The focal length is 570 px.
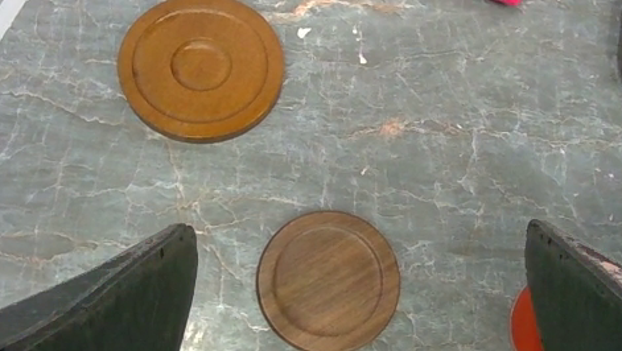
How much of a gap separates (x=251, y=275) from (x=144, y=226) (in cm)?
7.3

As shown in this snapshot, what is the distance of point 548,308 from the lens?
0.411ft

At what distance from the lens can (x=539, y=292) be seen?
13.1cm

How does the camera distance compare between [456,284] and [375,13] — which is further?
[375,13]

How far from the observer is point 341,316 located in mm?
353

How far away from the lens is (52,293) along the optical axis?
103 millimetres

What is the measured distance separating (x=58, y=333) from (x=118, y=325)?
0.064 feet

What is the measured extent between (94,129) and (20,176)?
51mm

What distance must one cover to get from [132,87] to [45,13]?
0.286ft

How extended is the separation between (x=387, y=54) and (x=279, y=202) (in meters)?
0.14

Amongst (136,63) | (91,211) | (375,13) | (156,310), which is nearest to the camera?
(156,310)

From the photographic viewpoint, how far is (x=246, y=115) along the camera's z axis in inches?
15.16

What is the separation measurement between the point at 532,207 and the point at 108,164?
0.29m

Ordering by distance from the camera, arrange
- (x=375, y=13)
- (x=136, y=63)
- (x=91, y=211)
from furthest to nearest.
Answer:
1. (x=375, y=13)
2. (x=136, y=63)
3. (x=91, y=211)

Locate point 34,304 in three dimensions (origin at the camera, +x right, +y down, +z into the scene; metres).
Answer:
(-0.045, 0.021, 0.098)

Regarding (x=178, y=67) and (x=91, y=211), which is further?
(x=178, y=67)

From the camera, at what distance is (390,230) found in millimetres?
378

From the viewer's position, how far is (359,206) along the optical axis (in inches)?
14.99

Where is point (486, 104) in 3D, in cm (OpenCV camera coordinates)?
(13.0, -5.2, 41.2)

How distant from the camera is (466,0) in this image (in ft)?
1.44

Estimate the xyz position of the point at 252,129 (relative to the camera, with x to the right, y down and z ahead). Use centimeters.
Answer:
(-3.8, -3.1, 39.2)

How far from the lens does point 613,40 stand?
0.44m

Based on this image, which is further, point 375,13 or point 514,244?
point 375,13
